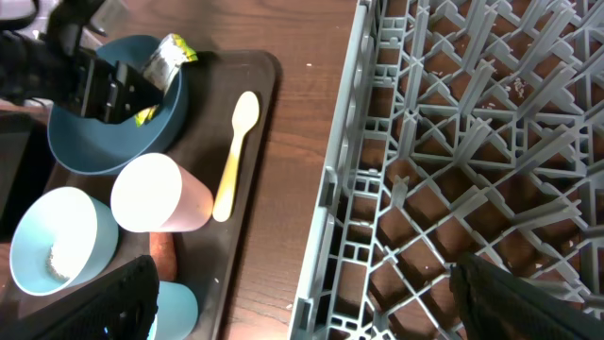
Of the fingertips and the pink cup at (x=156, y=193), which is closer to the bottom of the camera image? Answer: The fingertips are closer to the bottom edge than the pink cup at (x=156, y=193).
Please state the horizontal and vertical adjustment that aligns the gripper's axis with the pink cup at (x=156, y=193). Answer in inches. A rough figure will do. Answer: Shift 5 inches to the left and 3 inches down.
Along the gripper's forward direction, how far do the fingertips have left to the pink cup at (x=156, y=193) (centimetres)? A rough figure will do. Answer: 18 centimetres ahead.
